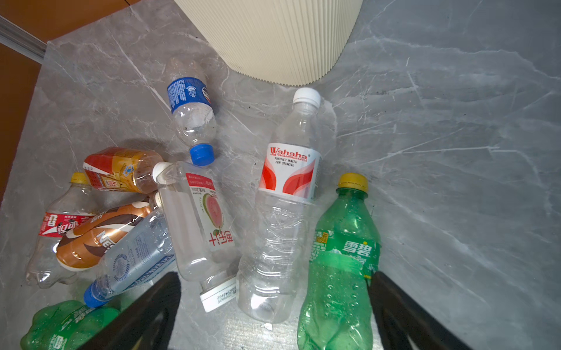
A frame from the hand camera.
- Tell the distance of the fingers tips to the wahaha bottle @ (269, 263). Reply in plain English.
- The gap from the gripper tips to the wahaha bottle @ (269, 263) is around 0.099m.
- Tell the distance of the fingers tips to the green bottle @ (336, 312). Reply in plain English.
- The gap from the gripper tips to the green bottle @ (336, 312) is around 0.099m.
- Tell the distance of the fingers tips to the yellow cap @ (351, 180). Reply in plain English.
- The gap from the gripper tips to the yellow cap @ (351, 180) is around 0.143m.
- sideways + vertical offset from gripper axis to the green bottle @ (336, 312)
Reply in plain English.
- Aligning the claw with the green bottle @ (336, 312) in the gripper frame takes 0.051m right and 0.080m down.
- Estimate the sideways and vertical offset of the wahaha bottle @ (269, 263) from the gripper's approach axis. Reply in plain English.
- The sideways and vertical offset from the gripper's axis to the wahaha bottle @ (269, 263) is 0.003m left and 0.072m down.
